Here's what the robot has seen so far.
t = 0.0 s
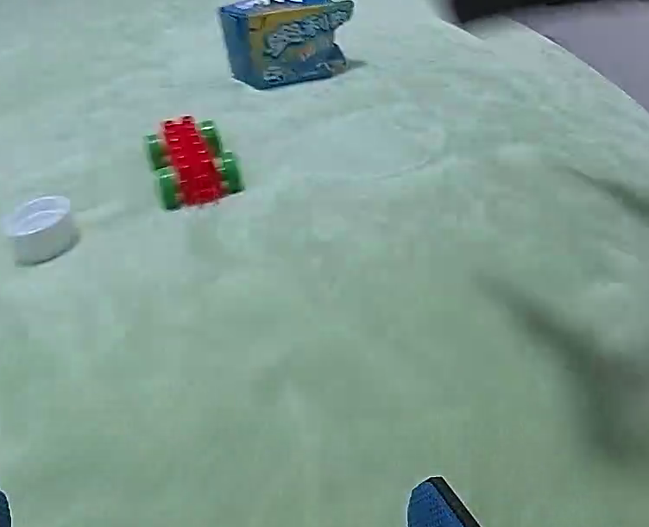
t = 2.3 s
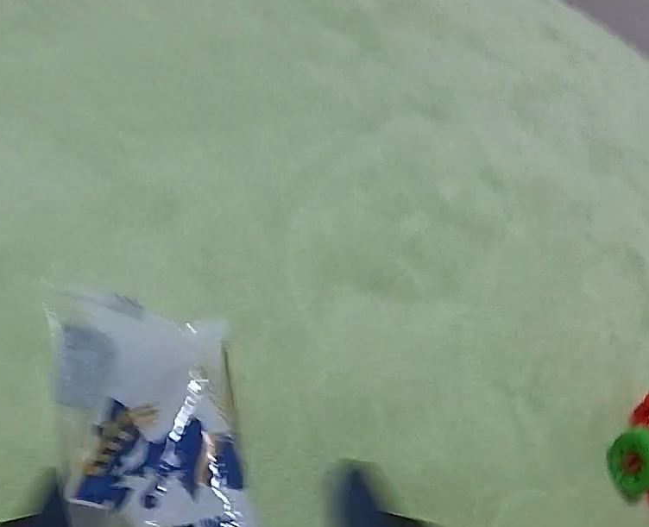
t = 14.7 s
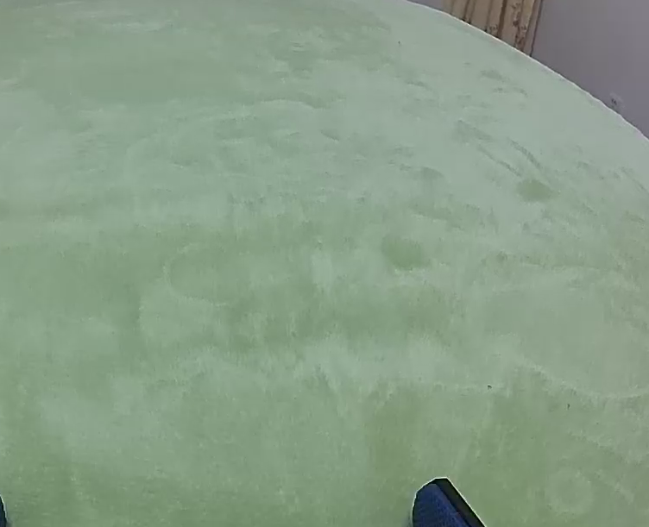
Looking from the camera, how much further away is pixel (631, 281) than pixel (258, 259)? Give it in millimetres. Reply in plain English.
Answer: 57 mm more distance.
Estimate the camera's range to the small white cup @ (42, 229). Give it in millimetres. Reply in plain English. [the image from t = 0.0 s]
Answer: 212 mm or so.
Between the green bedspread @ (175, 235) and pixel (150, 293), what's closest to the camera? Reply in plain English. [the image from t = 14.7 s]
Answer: Pixel (150, 293).
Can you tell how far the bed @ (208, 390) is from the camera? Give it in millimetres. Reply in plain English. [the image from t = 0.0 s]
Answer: The camera is 162 mm from the bed @ (208, 390).
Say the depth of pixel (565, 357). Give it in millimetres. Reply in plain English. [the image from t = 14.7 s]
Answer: I'd estimate 201 mm.
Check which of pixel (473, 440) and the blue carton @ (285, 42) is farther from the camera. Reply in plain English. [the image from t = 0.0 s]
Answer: That's the blue carton @ (285, 42).
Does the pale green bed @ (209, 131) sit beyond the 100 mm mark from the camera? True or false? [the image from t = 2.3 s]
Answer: true
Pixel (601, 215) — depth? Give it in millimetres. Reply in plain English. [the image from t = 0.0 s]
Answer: The camera is 242 mm from pixel (601, 215).
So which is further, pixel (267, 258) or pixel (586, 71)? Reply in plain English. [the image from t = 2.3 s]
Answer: That's pixel (586, 71).
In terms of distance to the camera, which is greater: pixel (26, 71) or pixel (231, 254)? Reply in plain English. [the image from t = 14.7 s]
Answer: pixel (26, 71)
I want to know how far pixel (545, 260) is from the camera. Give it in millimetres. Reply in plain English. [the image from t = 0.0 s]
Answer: Close to 214 mm.
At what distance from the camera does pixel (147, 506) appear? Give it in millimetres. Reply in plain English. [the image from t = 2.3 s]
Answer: The depth is 99 mm.
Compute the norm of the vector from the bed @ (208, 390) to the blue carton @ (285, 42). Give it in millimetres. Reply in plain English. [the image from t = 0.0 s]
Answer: I get 271 mm.
